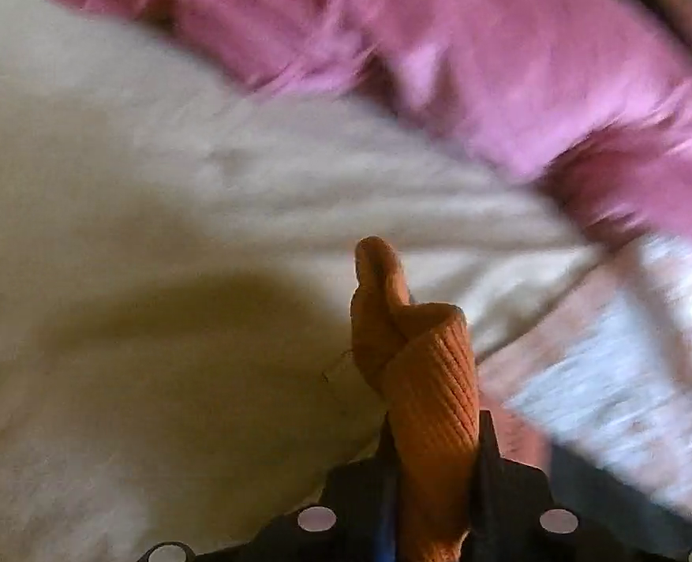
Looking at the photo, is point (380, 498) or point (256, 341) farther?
point (256, 341)

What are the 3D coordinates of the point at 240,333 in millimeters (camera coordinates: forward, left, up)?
(175, 39, -19)

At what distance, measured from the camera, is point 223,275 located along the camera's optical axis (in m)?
0.191

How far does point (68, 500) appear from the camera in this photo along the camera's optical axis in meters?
0.111

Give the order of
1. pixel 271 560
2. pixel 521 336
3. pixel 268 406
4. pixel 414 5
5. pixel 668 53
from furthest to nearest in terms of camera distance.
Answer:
pixel 668 53
pixel 414 5
pixel 521 336
pixel 268 406
pixel 271 560

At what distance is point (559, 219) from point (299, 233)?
0.247 meters

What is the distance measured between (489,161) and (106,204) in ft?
0.935

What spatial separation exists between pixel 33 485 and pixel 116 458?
2.8 cm

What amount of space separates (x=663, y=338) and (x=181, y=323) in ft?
1.028

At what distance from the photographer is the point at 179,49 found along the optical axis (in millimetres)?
312

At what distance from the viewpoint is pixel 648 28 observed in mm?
343

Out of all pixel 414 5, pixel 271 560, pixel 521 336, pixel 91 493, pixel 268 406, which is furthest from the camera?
pixel 414 5

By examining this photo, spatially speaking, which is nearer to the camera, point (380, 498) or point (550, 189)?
point (380, 498)

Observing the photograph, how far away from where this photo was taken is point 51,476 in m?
0.113

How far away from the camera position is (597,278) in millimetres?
317

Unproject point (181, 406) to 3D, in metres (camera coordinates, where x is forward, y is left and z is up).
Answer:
(0.147, 0.054, -0.039)

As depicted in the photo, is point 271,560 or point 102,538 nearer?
point 271,560

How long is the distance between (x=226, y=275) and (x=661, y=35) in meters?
0.446

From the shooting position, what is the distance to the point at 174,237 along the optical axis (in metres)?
0.196

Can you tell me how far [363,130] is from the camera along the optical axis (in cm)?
33.0

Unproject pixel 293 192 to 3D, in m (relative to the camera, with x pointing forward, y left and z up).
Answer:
(0.253, 0.028, 0.046)

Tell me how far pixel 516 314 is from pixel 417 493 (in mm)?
170

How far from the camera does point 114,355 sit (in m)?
0.148
